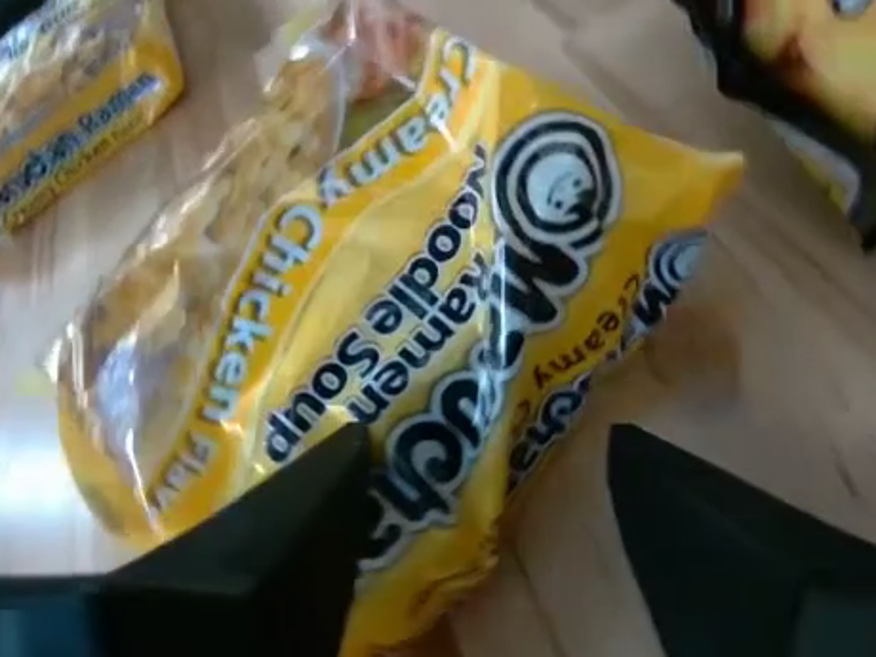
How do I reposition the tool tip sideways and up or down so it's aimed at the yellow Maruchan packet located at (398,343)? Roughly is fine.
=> Left: 2 cm; up: 2 cm.
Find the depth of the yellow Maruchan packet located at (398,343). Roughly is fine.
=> 11 cm.
